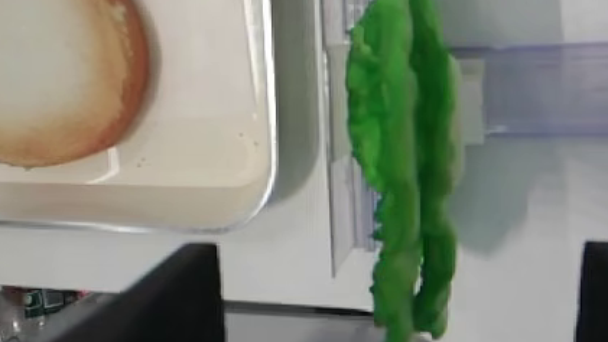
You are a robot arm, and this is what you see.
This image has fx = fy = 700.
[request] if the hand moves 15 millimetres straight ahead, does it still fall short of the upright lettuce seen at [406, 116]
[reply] yes
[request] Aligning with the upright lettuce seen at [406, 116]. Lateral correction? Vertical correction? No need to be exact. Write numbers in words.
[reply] right by two millimetres / up by twenty-three millimetres
